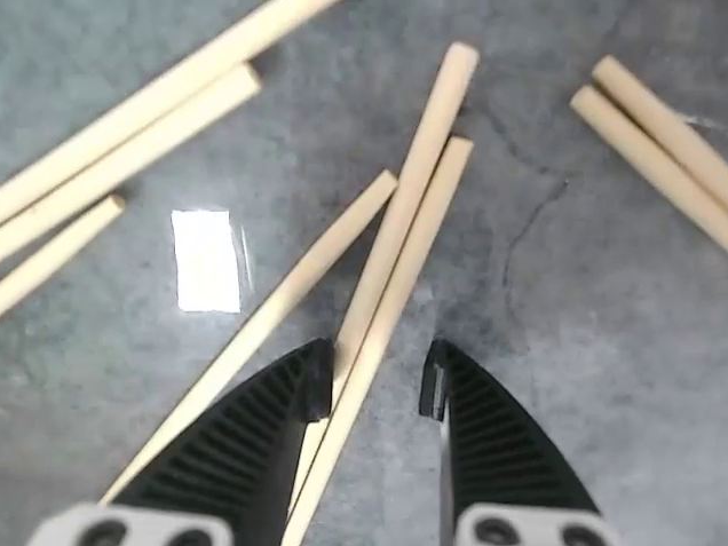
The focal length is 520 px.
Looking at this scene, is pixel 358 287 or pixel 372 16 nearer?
pixel 372 16

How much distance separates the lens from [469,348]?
0.121m

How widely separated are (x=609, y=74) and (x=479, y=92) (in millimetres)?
22

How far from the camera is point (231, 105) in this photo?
9.5 centimetres

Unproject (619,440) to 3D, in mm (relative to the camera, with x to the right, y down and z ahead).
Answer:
(64, 42, 133)

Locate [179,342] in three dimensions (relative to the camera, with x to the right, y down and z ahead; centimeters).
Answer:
(-4.3, 1.6, 12.1)

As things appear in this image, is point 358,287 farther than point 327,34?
Yes

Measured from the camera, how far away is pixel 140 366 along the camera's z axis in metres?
0.124

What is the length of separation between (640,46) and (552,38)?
0.052 feet

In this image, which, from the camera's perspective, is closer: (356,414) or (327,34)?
(327,34)

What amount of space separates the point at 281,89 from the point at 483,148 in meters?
0.040

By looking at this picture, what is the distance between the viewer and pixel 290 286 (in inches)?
4.48

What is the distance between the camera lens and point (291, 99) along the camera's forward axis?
0.097 meters

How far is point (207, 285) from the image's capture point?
11.4 cm

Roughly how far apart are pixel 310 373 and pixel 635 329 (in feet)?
0.240

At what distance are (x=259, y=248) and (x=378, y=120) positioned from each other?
0.036 m

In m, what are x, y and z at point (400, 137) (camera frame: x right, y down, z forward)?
(0.007, -0.026, 0.100)

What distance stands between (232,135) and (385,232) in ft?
0.117

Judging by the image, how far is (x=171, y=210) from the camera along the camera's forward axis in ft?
0.350

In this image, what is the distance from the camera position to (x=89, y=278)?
4.49 inches

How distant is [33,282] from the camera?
114mm
